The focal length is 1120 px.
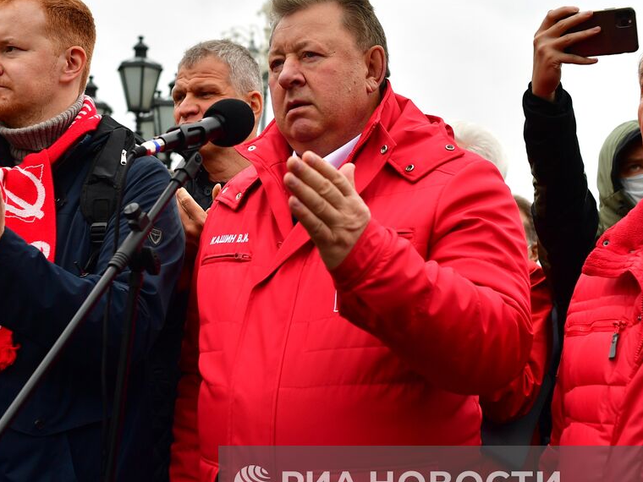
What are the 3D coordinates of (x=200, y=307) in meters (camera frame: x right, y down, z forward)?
(-0.36, 0.20, 3.32)

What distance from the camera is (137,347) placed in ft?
10.7

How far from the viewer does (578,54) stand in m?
3.35

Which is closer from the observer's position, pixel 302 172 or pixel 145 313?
pixel 302 172

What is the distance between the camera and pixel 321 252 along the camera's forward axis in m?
2.57

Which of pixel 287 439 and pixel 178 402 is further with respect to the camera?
pixel 178 402

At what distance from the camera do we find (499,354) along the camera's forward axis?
2753 mm

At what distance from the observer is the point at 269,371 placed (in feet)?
9.73

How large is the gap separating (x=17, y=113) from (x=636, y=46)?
1.93 metres

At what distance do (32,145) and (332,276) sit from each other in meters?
1.49

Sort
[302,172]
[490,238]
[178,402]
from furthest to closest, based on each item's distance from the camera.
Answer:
[178,402] > [490,238] > [302,172]

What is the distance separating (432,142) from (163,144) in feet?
2.72

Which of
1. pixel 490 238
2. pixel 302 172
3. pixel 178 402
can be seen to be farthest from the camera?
pixel 178 402

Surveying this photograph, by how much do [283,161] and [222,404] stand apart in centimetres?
79

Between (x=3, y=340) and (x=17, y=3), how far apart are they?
3.88 ft

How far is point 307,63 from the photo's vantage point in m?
3.31

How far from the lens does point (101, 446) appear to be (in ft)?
10.5

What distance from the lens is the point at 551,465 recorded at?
3.18m

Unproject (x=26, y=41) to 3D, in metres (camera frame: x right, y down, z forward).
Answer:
(-0.98, -0.66, 3.66)

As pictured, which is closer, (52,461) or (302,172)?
(302,172)

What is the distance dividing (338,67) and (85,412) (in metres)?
1.26

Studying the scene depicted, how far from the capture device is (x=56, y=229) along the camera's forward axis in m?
3.45

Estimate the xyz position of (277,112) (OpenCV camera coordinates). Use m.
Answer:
(-0.13, -0.38, 3.32)
